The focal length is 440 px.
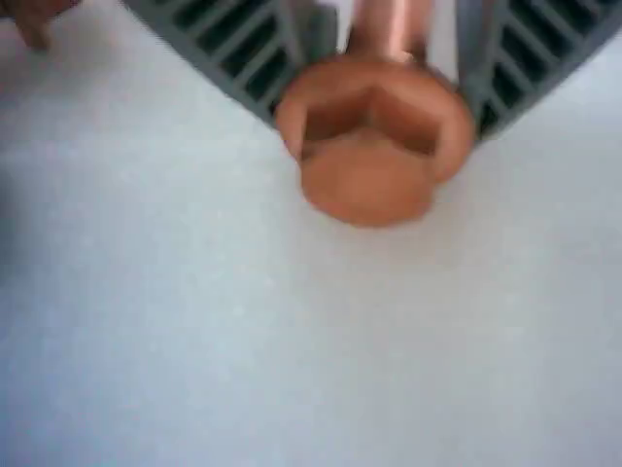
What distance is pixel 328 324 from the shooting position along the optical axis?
0.141 metres

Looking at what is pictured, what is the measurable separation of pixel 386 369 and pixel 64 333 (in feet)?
0.359

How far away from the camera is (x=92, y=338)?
0.491 ft

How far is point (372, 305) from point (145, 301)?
2.81 inches

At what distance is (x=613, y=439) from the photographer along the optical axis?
0.547 ft

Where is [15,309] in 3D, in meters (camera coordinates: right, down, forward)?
(-0.093, 0.027, 0.145)

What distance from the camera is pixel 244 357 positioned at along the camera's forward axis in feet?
0.498

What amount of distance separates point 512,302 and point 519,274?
0.034 feet

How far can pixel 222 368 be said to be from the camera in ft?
0.513

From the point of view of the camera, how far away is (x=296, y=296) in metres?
0.135

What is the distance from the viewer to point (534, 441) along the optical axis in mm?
170

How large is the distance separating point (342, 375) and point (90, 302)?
0.087 metres

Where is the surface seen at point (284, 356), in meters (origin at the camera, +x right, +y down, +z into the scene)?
(-0.006, 0.044, 0.150)

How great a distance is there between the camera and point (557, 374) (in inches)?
5.88

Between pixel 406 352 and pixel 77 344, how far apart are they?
112 mm

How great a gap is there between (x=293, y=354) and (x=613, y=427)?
0.123 m

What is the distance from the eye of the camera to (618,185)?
11.4cm

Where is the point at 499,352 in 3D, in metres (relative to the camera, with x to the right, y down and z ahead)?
(0.065, 0.041, 0.144)
